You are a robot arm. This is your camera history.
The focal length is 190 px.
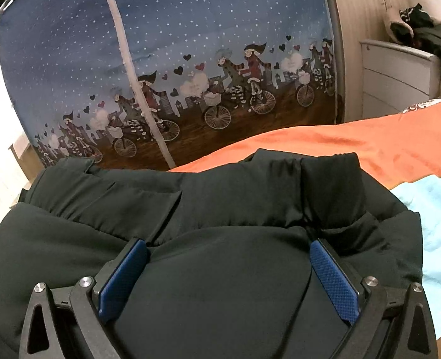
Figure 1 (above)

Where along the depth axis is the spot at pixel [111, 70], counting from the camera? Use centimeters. Approximately 49.6 centimeters
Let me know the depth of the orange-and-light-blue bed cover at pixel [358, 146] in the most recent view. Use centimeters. Approximately 17.6 centimeters
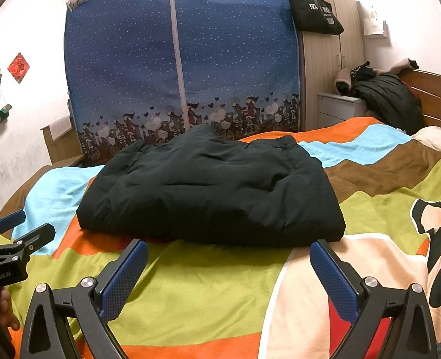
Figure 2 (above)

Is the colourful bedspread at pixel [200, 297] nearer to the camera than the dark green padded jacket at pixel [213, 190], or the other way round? The colourful bedspread
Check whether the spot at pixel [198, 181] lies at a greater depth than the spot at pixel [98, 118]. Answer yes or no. No
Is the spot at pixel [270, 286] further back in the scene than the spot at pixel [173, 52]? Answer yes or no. No
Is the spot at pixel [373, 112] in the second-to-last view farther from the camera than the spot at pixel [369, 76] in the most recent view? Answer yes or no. No
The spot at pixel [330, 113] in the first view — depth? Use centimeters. Approximately 74.3 centimeters
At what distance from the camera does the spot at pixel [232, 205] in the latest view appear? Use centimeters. Approximately 27.5 centimeters
